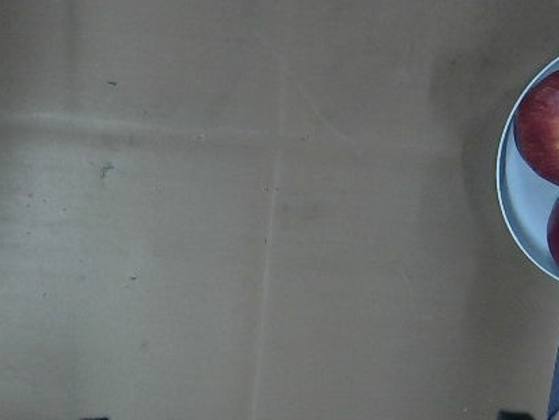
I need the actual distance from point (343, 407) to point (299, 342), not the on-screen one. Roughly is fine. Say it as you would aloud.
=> Six centimetres
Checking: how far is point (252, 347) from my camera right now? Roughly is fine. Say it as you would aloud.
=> Forty-seven centimetres
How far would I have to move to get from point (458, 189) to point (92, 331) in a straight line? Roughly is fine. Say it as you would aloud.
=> Twenty-nine centimetres
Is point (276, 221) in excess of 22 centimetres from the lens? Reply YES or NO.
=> YES
